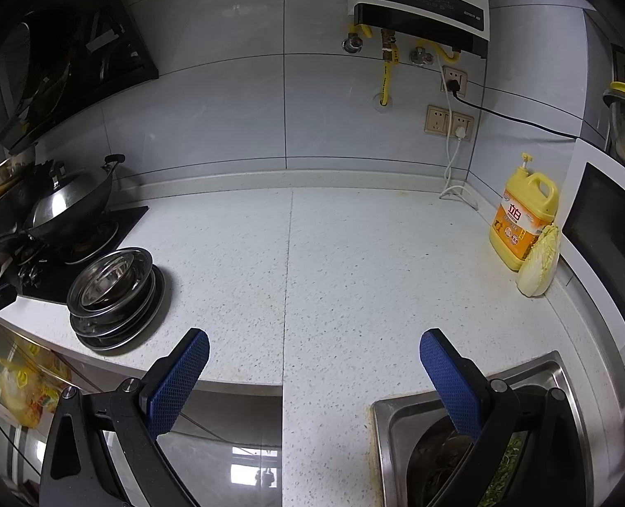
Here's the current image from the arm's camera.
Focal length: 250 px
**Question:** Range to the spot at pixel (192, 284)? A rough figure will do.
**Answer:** about 41 cm

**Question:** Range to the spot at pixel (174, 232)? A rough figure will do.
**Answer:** about 54 cm

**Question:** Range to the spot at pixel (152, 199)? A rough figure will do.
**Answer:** about 69 cm

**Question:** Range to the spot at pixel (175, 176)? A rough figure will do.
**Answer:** about 68 cm

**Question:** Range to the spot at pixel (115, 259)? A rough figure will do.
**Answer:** about 37 cm

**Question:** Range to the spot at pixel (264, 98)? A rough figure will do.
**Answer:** about 56 cm

